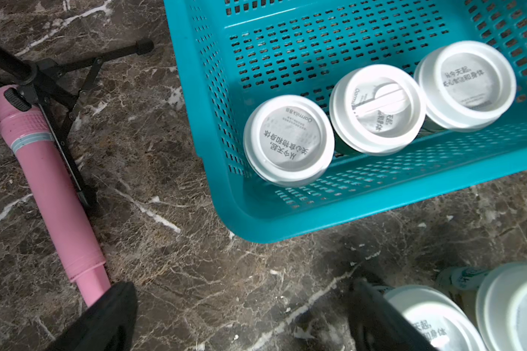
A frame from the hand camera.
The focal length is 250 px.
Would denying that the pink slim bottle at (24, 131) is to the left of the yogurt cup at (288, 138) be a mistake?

yes

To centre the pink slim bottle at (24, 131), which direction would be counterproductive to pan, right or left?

right

